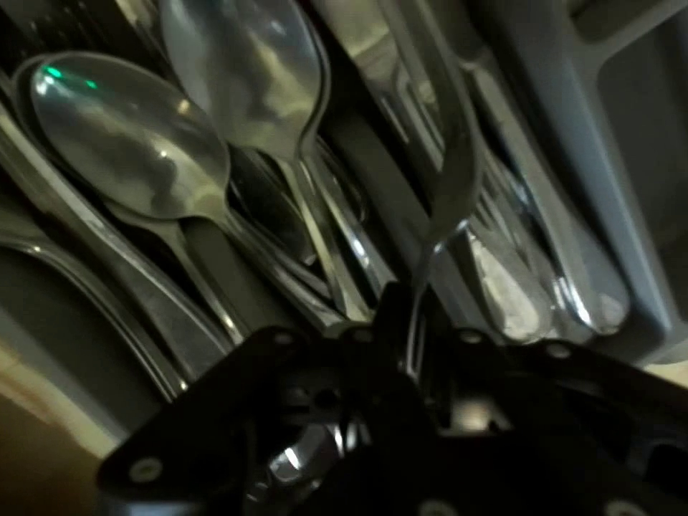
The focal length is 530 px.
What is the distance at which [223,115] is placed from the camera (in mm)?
153

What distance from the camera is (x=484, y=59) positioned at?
0.544 ft

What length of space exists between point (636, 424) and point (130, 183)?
144mm

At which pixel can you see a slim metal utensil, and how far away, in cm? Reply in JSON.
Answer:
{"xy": [458, 165], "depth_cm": 17.1}

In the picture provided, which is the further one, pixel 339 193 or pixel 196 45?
pixel 339 193

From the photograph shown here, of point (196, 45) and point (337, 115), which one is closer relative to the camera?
point (196, 45)

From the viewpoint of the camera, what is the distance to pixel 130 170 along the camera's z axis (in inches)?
6.08

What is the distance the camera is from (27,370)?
194 mm

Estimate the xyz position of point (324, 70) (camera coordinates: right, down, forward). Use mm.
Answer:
(-6, -54, 152)

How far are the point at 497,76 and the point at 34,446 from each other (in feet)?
0.727

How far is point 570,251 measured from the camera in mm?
190

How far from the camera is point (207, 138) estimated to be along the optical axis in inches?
6.13

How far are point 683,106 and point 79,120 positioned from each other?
22.6 centimetres

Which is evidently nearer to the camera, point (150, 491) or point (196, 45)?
point (150, 491)

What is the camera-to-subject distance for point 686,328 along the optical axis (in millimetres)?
211

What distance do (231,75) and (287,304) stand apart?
79mm

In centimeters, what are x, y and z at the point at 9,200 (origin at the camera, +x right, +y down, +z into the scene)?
(-10.2, -1.8, 15.3)

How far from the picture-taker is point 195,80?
0.146 m
